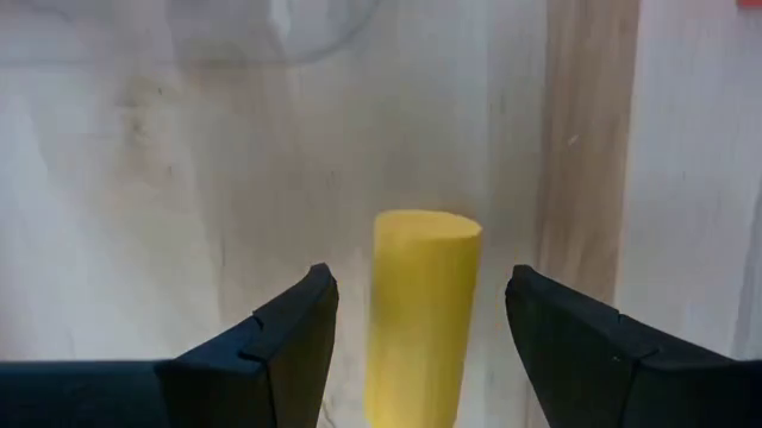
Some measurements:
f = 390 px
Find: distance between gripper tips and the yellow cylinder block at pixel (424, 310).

11 mm

